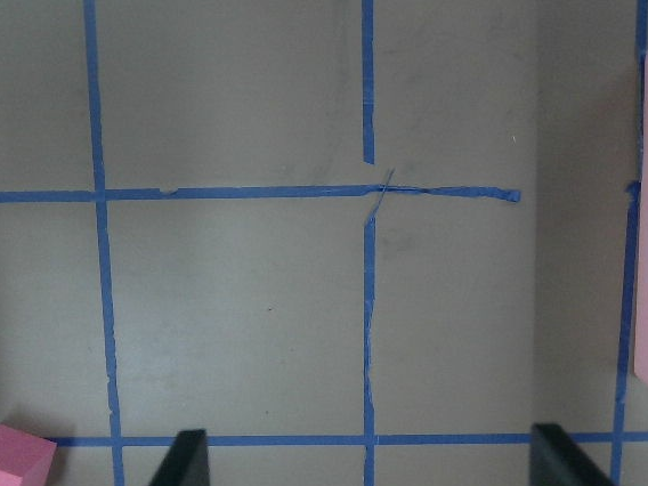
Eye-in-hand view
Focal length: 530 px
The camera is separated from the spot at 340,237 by 48.2cm.
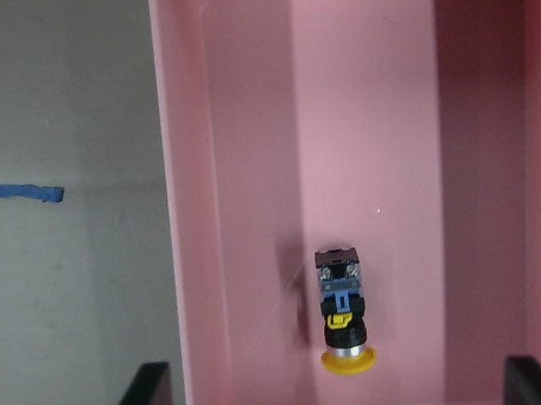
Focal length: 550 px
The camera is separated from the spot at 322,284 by 35.4cm.
